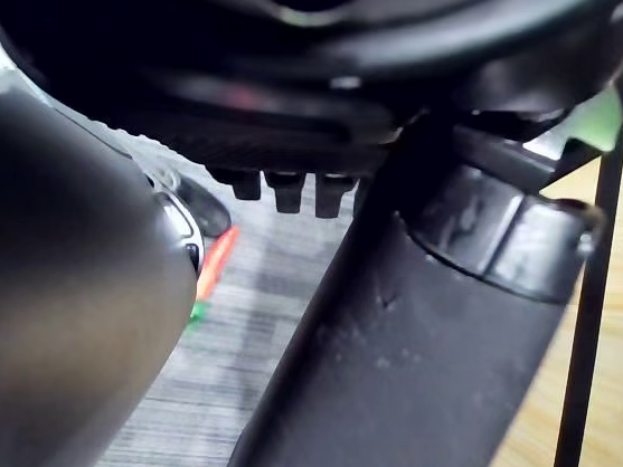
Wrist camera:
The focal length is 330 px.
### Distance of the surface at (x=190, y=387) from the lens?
Around 60.5 centimeters.

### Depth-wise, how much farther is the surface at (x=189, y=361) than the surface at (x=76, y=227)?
Around 47.8 centimeters.

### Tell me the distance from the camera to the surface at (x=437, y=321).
Around 6.2 centimeters.

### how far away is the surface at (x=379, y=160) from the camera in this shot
Around 7.9 centimeters.

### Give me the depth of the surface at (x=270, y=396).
Around 7.7 centimeters.

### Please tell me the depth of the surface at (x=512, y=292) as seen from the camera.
Around 5.9 centimeters.

